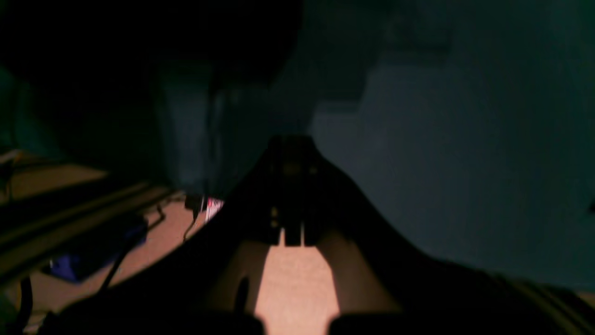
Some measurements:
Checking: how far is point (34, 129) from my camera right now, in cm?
About 19.1 centimeters.
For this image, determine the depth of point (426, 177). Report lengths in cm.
About 18.4 centimeters.
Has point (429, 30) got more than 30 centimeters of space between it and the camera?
No.
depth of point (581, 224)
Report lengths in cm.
About 18.8 centimeters.
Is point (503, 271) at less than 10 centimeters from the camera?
No.
